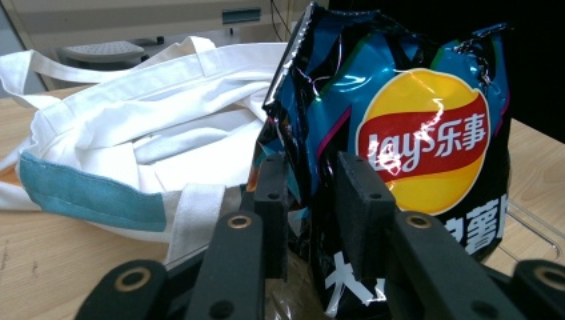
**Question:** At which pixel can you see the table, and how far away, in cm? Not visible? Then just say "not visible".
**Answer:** x=40, y=259, 23.4 centimeters

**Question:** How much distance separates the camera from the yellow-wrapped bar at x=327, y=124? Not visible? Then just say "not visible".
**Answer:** not visible

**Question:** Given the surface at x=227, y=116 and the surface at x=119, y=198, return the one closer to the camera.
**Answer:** the surface at x=119, y=198

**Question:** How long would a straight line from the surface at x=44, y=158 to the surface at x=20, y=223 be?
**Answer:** roughly 7.6 centimeters

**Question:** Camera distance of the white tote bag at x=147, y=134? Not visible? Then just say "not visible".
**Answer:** roughly 32.4 centimeters

